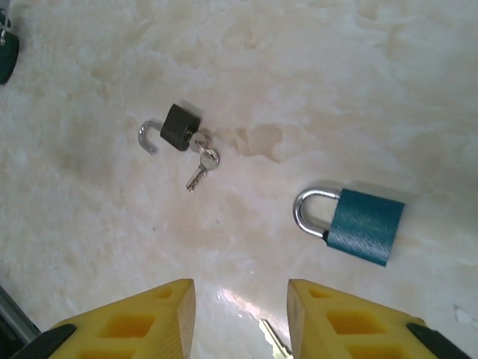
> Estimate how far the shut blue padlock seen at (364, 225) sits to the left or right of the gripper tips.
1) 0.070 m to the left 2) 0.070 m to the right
2
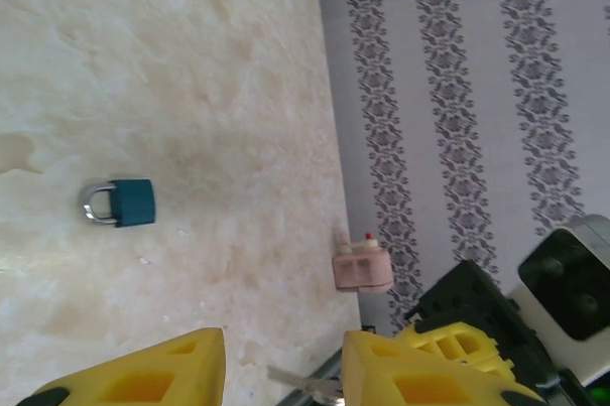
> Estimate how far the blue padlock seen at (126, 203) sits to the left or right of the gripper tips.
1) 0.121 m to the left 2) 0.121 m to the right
1
